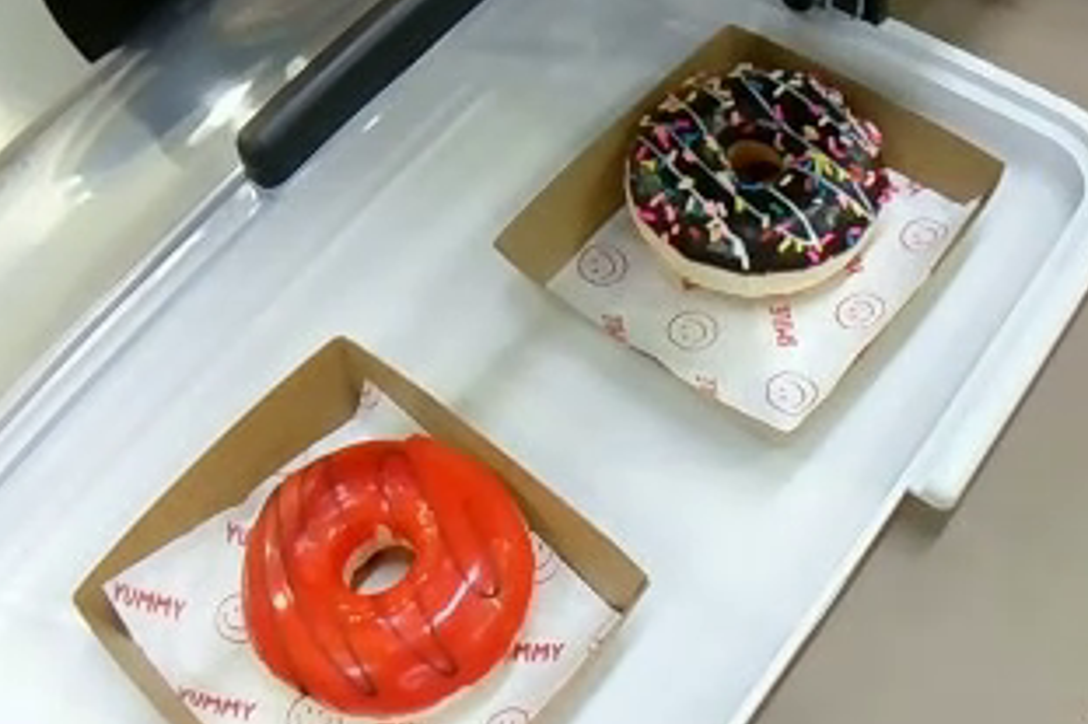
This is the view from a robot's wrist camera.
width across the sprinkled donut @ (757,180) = 91 millimetres
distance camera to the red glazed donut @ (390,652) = 358 millimetres
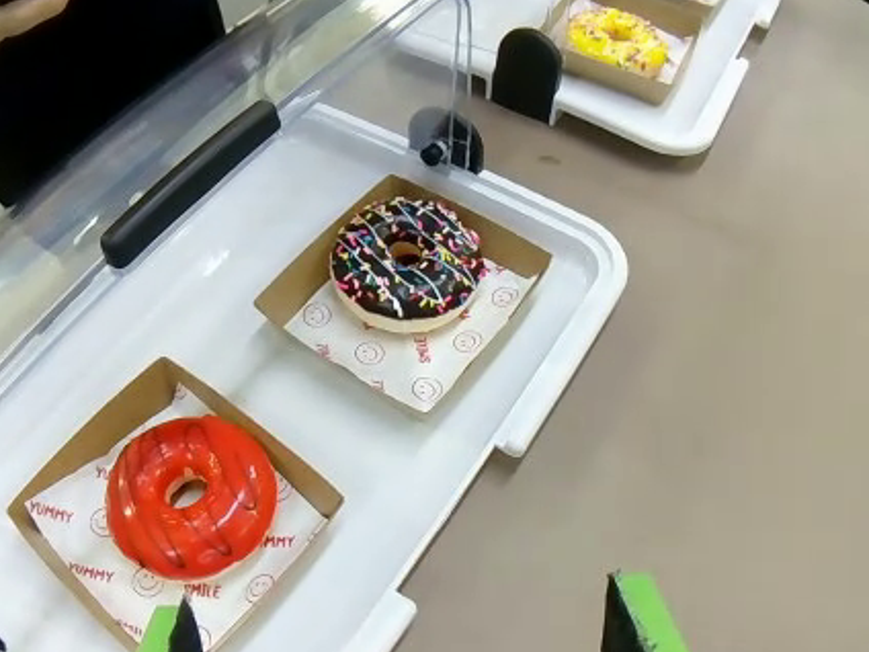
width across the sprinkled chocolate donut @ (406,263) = 90 millimetres
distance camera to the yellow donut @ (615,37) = 592 millimetres
